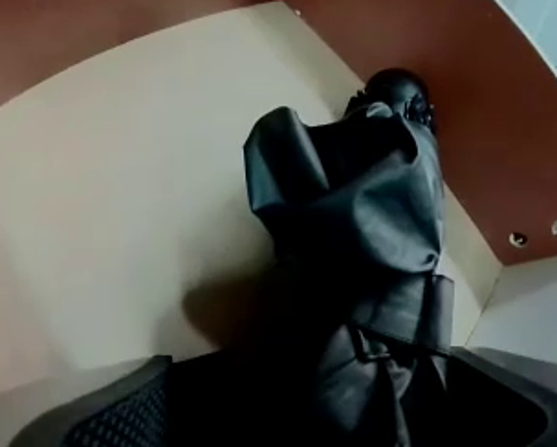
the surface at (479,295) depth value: 16.1 centimetres.
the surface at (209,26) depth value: 16.5 centimetres.
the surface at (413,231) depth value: 9.3 centimetres.
